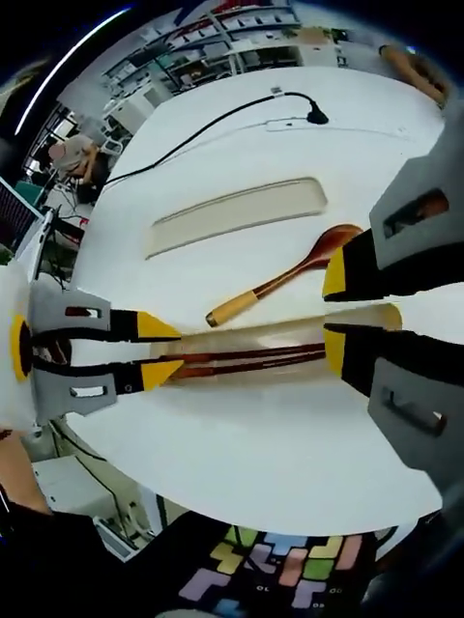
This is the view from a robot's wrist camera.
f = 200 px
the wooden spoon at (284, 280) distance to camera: 0.19 m.
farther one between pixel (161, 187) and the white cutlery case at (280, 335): Pixel (161, 187).
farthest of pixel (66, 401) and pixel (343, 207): Pixel (343, 207).
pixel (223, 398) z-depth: 0.19 m.
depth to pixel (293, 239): 0.19 m.
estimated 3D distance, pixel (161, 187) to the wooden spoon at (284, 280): 0.26 m.
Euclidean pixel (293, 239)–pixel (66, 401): 0.23 m.
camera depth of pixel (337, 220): 0.17 m.
